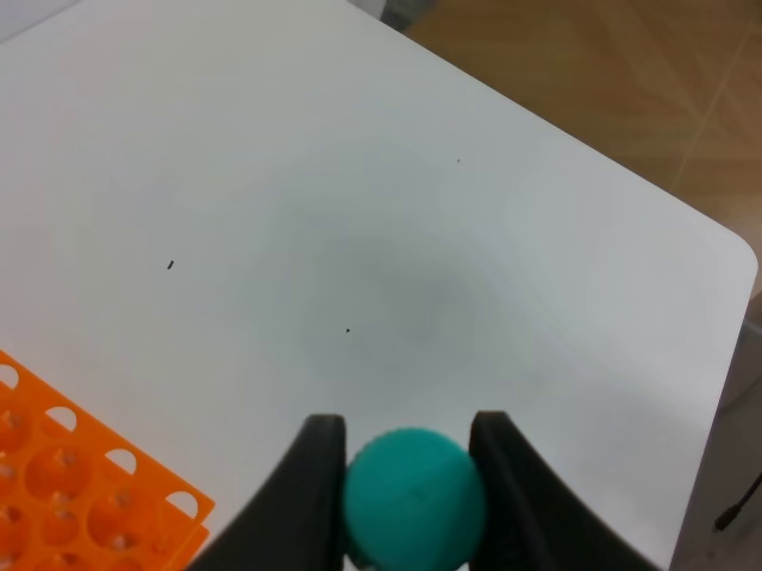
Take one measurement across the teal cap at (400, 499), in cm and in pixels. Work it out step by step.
Actual size ≈ 1.9 cm
Opposite edges: (344, 499), (485, 499)
Apparent size = 485 − 344 = 141 px
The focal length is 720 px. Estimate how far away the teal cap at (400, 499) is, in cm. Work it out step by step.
Depth = focal length × actual size ÷ apparent size = 720 × 1.9 ÷ 141 = 9.7 cm
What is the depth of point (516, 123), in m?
0.569
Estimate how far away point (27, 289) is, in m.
0.415
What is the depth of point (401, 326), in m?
0.443
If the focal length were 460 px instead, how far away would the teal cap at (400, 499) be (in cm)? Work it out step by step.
Depth = focal length × actual size ÷ apparent size = 460 × 1.9 ÷ 141 = 6.2 cm
